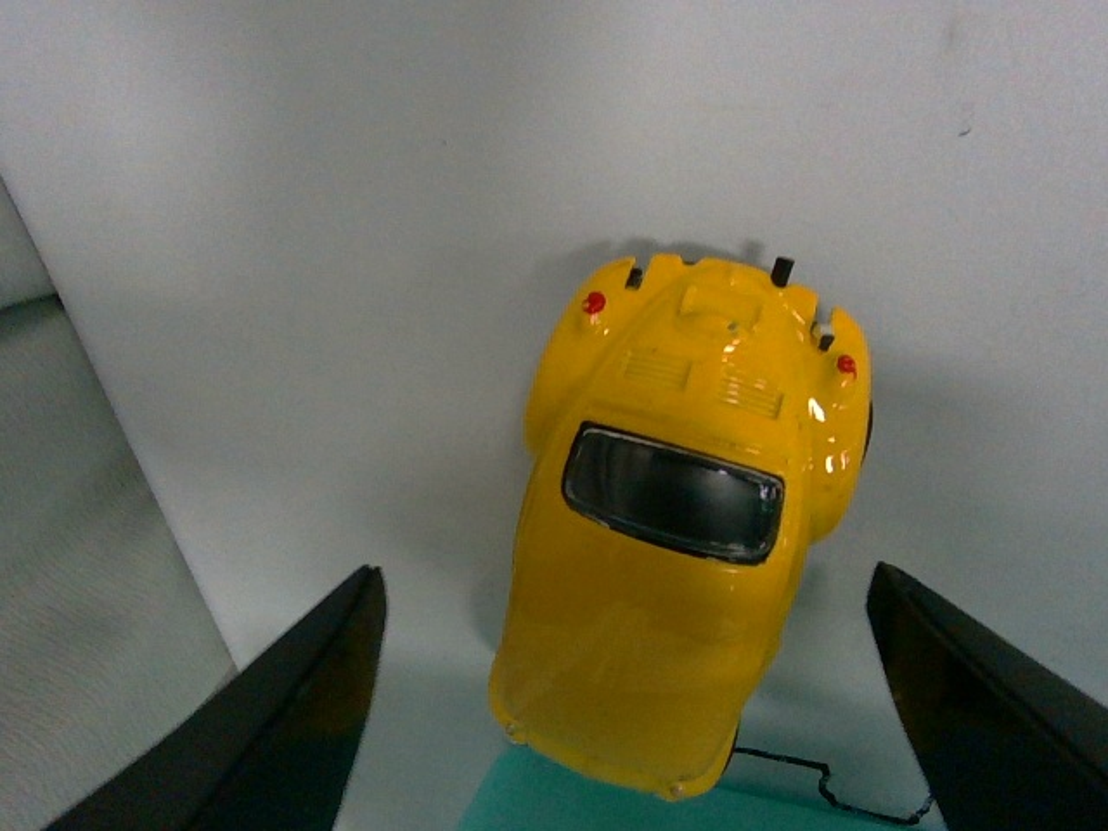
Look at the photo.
### Tell me the width of the yellow beetle toy @ column 676, row 539 in the real world. I need it in mm. No need to be exact.
around 37 mm

### how long is the thing, the yellow beetle toy @ column 676, row 539
I need it in mm. No need to be exact.
around 81 mm

